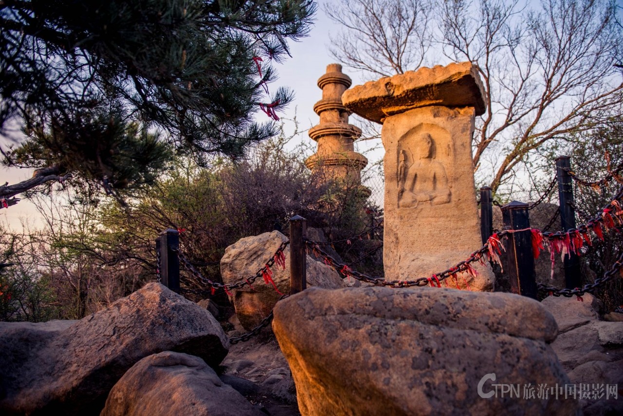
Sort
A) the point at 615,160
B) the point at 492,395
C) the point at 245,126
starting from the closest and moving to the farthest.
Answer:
the point at 492,395 → the point at 245,126 → the point at 615,160

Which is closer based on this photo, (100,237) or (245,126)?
(245,126)

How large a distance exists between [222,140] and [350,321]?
2.48 m

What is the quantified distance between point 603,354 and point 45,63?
4.07m

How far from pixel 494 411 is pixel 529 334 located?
367 mm

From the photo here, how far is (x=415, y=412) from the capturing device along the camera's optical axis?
157cm

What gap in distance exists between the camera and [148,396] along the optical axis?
2.38 metres

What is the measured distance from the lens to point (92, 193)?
3.18m

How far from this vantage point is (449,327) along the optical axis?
178 cm

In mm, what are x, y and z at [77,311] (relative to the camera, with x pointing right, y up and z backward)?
(-3288, -1448, -6145)

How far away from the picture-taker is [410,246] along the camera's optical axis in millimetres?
5355

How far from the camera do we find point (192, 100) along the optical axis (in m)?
2.81

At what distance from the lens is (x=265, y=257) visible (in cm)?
495

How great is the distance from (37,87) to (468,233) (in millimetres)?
4439

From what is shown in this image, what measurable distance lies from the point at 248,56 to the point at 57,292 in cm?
498

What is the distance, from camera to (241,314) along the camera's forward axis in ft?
16.0

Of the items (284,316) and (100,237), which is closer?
(284,316)

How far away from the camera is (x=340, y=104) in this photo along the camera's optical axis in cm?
1064

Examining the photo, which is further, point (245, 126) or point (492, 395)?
point (245, 126)

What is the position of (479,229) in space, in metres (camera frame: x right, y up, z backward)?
(1.96, -0.26, -5.12)

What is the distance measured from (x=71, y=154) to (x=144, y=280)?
4.89m

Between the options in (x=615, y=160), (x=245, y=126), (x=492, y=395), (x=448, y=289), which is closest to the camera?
(x=492, y=395)

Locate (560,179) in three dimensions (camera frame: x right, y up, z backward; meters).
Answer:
(3.25, 0.37, -5.71)
